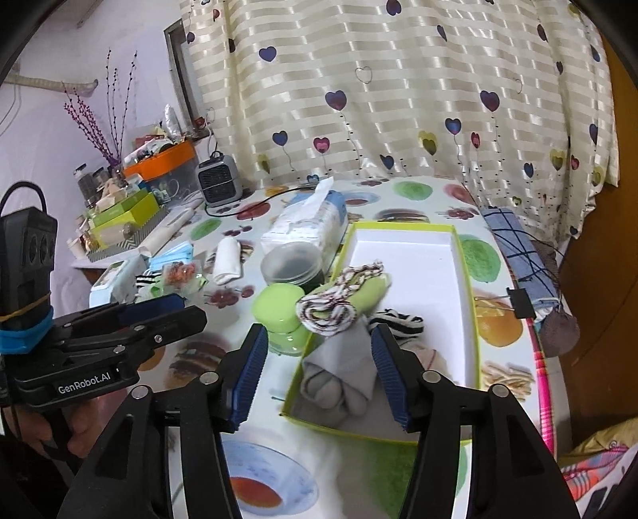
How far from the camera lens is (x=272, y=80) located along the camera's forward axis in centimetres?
53.1

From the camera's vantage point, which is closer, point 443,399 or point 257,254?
point 443,399

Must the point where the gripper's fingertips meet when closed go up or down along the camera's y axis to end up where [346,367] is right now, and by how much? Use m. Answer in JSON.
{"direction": "down", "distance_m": 0.036}

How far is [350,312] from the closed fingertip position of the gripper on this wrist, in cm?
5.9

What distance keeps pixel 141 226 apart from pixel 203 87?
0.468 meters

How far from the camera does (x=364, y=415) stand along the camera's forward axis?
173mm

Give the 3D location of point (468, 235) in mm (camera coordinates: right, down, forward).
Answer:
(236, -50, 329)

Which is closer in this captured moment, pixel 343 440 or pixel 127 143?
pixel 343 440

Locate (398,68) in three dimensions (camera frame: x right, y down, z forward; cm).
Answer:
(21.2, -51.8, 45.5)

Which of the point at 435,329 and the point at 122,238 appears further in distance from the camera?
the point at 122,238

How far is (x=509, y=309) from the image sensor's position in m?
0.216

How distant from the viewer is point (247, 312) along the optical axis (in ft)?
0.987

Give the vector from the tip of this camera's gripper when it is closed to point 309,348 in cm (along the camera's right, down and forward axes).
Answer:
(-0.8, 3.6, 8.3)

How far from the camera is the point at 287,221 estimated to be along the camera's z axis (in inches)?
12.42

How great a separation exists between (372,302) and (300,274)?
7.9 centimetres

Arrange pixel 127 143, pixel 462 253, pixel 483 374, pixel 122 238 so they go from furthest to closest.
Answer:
pixel 127 143, pixel 122 238, pixel 462 253, pixel 483 374

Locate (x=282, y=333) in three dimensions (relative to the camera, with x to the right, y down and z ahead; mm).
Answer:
(-32, 59, 214)

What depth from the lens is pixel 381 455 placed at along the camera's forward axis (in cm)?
14.7

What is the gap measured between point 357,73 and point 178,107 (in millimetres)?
665

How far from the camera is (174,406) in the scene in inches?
2.32

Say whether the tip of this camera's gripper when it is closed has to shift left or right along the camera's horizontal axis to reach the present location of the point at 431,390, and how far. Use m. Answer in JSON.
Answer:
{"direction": "right", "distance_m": 0.036}

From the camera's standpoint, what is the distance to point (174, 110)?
677 mm

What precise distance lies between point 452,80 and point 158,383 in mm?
839

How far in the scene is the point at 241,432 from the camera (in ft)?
0.593

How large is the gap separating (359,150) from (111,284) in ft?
2.324

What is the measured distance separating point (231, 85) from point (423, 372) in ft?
2.555

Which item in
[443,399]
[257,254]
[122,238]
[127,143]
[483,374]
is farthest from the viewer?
[127,143]
